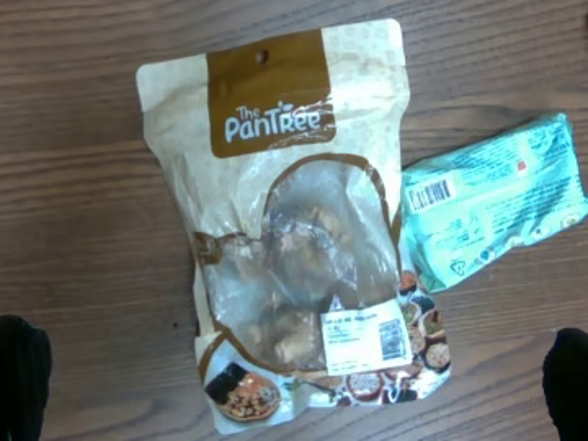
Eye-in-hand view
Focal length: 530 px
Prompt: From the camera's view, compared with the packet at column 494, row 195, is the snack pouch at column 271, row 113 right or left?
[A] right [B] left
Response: B

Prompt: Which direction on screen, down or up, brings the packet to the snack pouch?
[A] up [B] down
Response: A

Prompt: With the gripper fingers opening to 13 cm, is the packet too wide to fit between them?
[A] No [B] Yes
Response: A

